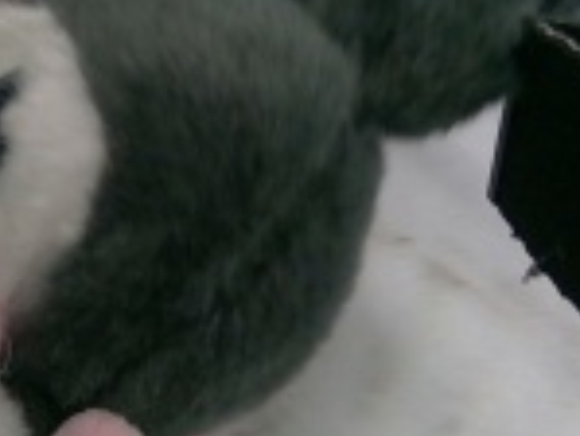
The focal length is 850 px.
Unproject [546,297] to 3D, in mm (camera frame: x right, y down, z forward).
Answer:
(39, 12, 145)

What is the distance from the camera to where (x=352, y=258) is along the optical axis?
0.10 meters

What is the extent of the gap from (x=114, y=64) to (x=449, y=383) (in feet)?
0.25

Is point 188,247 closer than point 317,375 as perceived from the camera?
Yes

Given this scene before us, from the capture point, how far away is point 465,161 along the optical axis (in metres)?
0.15

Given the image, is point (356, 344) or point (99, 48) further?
point (356, 344)

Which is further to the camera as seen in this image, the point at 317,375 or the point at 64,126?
the point at 317,375

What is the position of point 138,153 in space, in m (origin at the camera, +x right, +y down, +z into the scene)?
(-0.016, -0.007, 0.086)

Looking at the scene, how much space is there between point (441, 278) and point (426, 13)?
0.181ft

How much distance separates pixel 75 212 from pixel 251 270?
19mm

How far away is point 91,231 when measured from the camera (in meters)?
0.09

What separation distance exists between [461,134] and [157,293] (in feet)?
0.27

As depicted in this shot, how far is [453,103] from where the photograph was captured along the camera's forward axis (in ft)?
0.34

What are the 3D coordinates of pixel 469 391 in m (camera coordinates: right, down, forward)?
(0.025, 0.025, 0.136)

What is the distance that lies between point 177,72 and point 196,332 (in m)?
0.03

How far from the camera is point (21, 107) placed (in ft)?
0.28

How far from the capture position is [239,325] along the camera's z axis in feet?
0.30

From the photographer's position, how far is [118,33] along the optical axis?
0.09 meters

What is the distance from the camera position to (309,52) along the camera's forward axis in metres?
0.09

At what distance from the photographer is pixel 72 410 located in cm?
8.8

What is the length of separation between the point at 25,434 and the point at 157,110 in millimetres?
36
